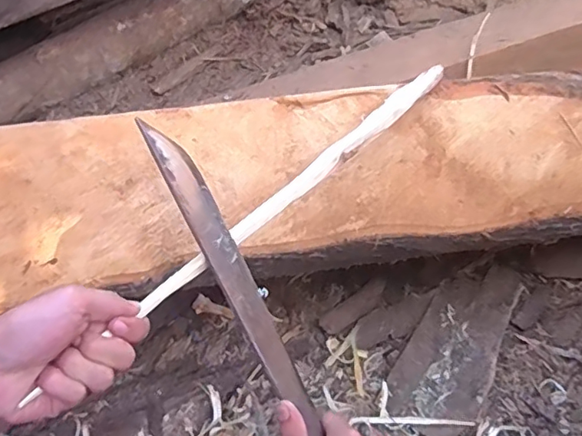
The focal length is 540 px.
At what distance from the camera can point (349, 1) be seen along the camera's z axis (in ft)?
5.060

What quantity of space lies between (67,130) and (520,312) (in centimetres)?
83.4

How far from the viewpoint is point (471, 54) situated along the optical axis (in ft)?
3.743

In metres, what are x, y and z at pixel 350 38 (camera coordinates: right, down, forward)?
(0.163, -0.496, 1.478)

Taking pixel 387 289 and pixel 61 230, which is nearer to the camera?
pixel 61 230

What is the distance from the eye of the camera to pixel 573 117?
0.870 meters

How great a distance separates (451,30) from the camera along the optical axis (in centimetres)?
123.7

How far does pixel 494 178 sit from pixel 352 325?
37.3 cm

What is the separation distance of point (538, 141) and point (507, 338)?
35.0 cm

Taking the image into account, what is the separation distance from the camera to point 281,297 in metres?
1.066

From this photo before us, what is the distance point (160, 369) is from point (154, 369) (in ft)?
0.033

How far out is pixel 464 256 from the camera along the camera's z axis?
1.113 metres

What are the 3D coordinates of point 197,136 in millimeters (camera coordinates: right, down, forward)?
(-144, -126, 823)

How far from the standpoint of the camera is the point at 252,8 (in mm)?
1509

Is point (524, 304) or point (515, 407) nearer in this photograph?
point (515, 407)

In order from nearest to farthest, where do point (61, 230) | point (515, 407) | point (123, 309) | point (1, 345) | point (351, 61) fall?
1. point (1, 345)
2. point (123, 309)
3. point (61, 230)
4. point (515, 407)
5. point (351, 61)

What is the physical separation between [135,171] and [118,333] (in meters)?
0.461

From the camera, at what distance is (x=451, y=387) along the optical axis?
3.068 ft

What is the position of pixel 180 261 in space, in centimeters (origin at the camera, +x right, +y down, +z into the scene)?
(-16.6, 6.4, 81.4)

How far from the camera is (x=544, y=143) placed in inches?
34.24

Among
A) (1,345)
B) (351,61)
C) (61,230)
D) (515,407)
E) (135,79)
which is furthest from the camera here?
(135,79)

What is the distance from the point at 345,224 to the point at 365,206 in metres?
0.042

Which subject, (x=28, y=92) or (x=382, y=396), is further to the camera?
(x=28, y=92)
